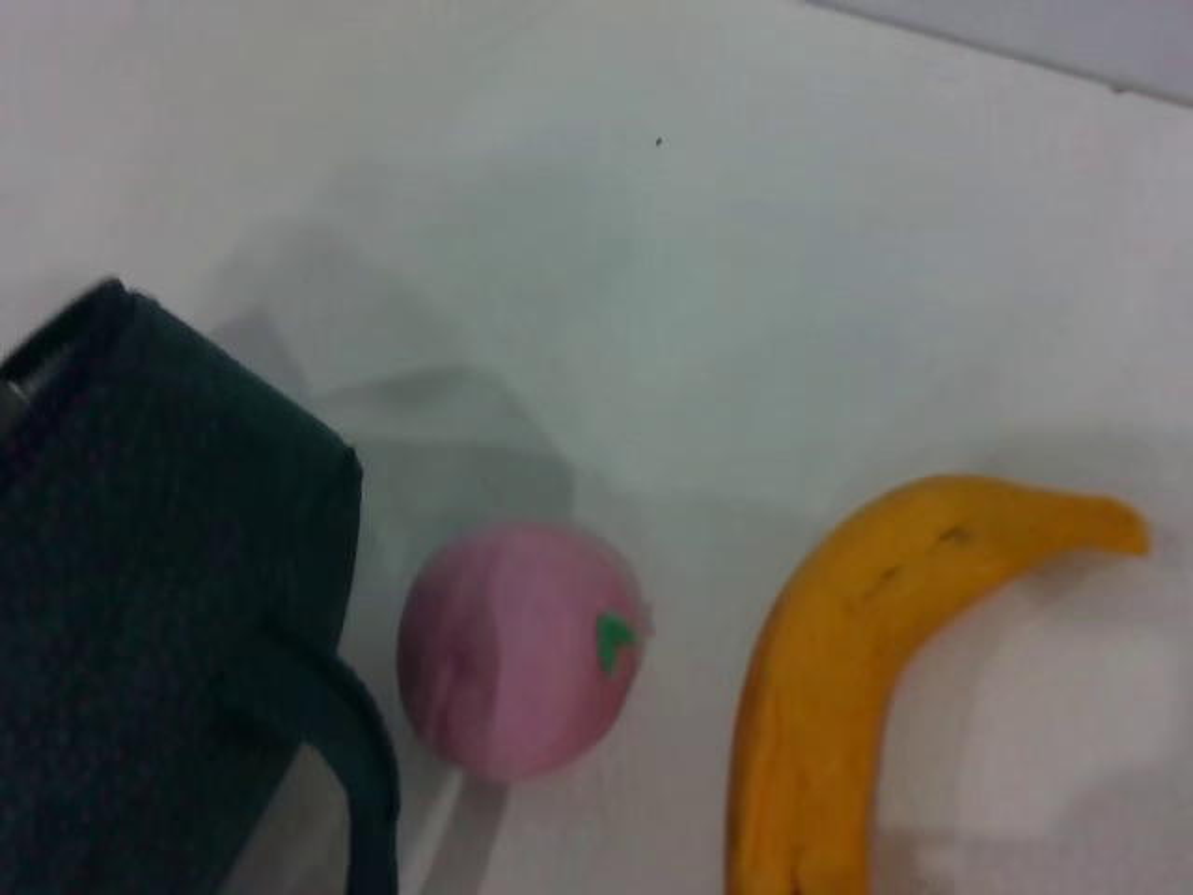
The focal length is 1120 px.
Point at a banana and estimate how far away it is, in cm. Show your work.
Location: (934, 545)
Edge pixels: (727, 857), (1030, 489)
Span in the image = √((1030 - 727)² + (857 - 489)²) = 477 px
Actual span ≈ 11.4 cm
Distance from the camera = focal length × actual span / span in the image = 1120 × 11.4 / 477 = 26.8 cm
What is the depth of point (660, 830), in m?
0.292
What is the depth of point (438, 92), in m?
0.408
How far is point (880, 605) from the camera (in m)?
0.265
